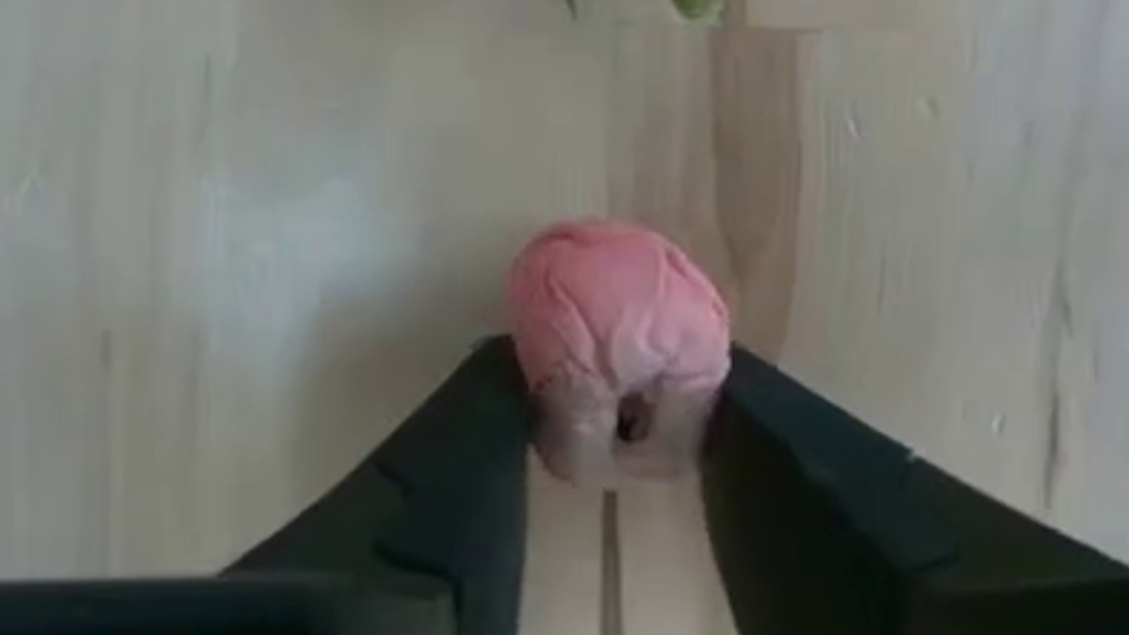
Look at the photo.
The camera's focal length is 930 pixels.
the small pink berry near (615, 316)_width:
2.1 centimetres
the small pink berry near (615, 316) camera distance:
9.1 centimetres
